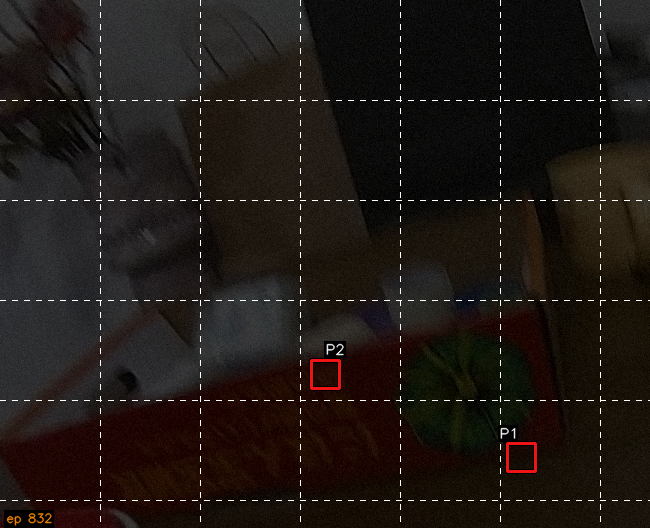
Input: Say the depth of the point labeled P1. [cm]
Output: 26.1 centimeters
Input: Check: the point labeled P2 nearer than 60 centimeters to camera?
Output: yes
